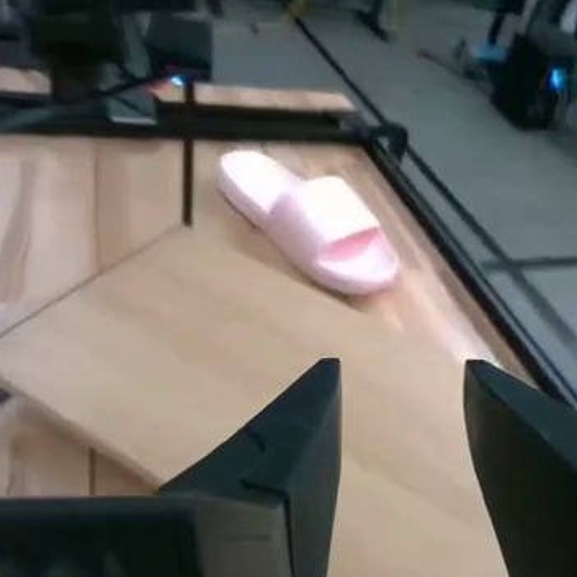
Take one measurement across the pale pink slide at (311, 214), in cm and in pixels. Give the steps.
True size ≈ 9.8 cm
Opposite edges: (280, 248), (344, 180)
Size in pixels = sqrt((344 - 280)^2 + (248 - 180)^2) = 93 px
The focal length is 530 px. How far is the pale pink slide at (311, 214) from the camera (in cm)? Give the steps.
Distance = focal length * true size / size in pixels = 530 * 9.8 / 93 = 55.8 cm
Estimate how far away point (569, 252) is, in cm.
248.6
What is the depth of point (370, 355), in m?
0.400
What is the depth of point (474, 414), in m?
0.096
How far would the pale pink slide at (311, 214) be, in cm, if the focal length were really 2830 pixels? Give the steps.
Distance = focal length * true size / size in pixels = 2830 * 9.8 / 93 = 298.2 cm
